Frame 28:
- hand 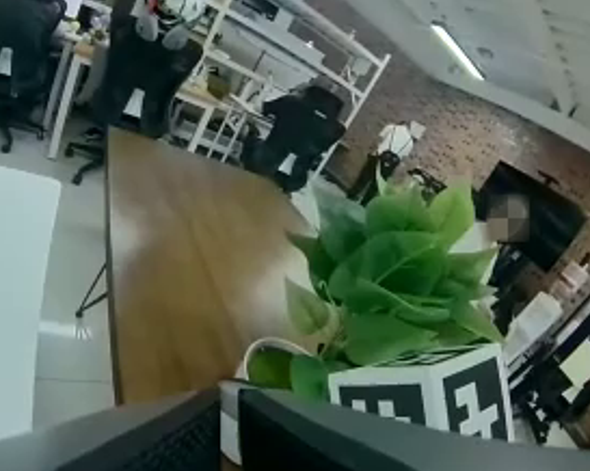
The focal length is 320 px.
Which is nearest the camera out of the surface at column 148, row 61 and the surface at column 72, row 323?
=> The surface at column 72, row 323.
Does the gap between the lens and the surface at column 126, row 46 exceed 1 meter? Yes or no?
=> Yes.
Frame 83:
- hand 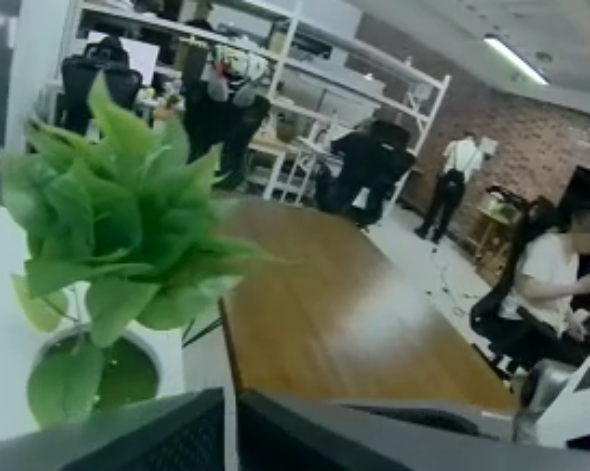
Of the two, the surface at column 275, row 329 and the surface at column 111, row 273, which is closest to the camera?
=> The surface at column 111, row 273.
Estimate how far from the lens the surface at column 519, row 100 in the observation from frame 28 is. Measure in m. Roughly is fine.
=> About 3.8 meters.
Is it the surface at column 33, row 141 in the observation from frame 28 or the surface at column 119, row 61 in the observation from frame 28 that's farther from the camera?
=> The surface at column 33, row 141 in the observation from frame 28.
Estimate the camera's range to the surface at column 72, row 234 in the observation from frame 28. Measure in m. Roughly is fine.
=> About 1.3 meters.
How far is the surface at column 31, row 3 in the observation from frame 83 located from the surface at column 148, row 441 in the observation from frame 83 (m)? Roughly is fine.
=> About 2.3 meters.
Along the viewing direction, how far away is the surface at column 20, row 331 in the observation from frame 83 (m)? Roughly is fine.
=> About 0.3 meters.
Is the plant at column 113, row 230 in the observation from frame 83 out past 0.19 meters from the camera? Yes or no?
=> No.
